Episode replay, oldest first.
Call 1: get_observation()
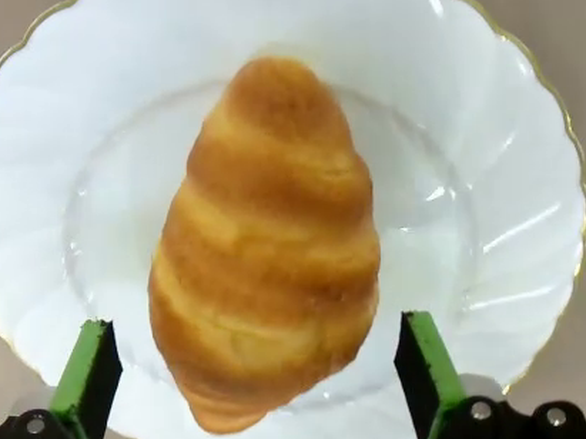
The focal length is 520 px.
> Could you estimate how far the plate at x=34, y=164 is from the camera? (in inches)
5.8 inches
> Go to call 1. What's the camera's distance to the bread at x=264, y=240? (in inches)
4.8 inches
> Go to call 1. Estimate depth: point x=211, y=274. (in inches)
5.0 inches
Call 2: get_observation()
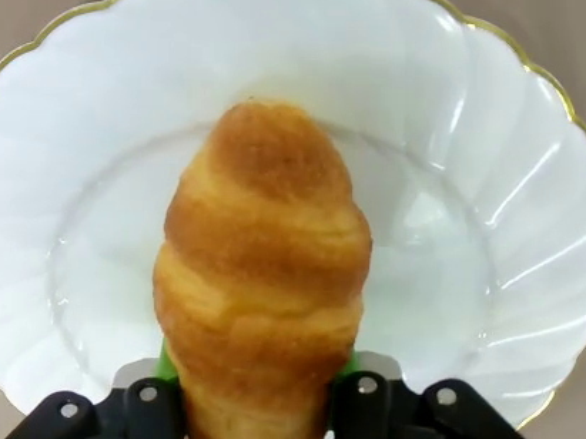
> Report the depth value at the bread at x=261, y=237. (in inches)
4.0 inches
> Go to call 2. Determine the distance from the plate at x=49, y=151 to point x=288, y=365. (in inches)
3.1 inches
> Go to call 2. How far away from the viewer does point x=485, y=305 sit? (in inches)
5.9 inches
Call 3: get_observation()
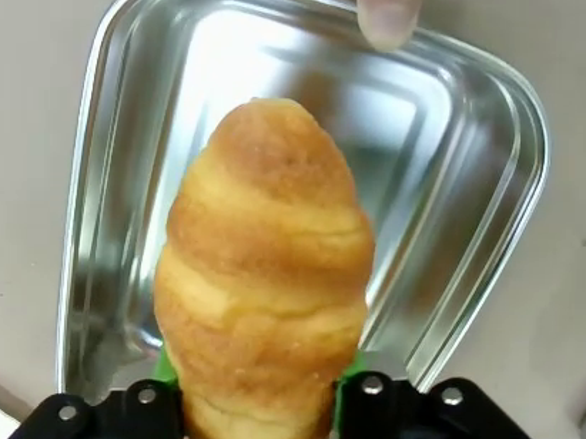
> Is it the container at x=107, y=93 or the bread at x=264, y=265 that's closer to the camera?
the bread
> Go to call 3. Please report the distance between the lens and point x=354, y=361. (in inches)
4.6 inches
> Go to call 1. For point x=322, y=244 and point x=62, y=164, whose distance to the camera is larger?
point x=62, y=164
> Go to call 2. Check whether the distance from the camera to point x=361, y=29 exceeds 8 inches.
no
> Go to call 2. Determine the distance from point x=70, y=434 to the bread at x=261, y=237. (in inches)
2.2 inches
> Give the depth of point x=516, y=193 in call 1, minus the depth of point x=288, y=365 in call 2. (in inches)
1.9 inches
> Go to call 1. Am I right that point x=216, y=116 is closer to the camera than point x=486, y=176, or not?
yes
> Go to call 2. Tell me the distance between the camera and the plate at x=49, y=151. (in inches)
4.7 inches
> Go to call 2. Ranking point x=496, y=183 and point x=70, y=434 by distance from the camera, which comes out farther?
point x=496, y=183
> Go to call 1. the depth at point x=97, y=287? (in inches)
6.9 inches
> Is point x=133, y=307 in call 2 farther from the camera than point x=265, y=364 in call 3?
yes
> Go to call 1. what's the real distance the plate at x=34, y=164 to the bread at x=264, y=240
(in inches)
3.2 inches
